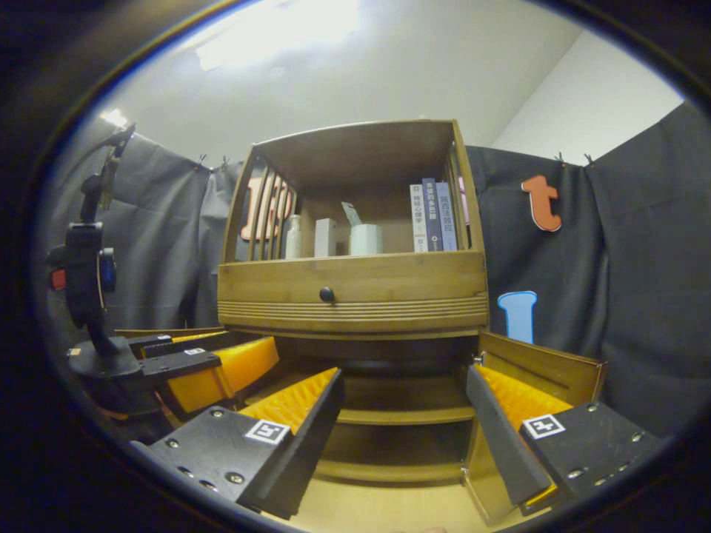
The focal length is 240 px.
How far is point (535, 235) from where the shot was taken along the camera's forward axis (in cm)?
67.0

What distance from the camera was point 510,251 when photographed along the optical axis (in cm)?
68.8

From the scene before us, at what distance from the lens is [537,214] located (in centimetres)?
67.3

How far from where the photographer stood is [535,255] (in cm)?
67.0
